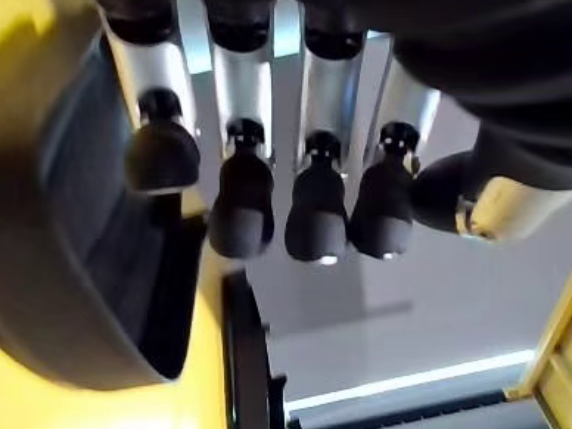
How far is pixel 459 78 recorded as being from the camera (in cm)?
6.3

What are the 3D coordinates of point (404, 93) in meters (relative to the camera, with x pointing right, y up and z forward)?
(0.027, 0.027, 0.109)

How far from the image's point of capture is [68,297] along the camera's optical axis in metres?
0.149

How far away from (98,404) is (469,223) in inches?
7.24

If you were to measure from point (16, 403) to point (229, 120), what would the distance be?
0.384ft

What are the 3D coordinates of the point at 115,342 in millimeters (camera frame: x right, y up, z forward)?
(-63, -47, 166)

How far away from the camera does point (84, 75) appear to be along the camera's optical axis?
0.672ft

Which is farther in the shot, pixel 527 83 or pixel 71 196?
pixel 71 196

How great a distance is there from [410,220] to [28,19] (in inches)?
7.96

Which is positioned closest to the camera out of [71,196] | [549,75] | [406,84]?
[549,75]

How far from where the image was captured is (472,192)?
0.094m

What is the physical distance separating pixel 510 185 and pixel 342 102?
0.181 ft

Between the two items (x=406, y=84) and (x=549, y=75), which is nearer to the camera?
(x=549, y=75)

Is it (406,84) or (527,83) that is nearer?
(527,83)

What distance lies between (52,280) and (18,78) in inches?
3.38

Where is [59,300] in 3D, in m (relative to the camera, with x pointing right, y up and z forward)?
(-0.073, -0.028, 0.148)

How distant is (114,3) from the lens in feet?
0.298

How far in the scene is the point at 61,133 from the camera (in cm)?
17.4

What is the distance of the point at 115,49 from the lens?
0.117m

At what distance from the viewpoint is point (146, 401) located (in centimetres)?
26.1

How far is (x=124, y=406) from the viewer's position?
8.93 inches

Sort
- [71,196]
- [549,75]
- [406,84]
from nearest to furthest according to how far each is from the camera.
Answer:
[549,75] < [406,84] < [71,196]

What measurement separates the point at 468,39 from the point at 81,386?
187 millimetres
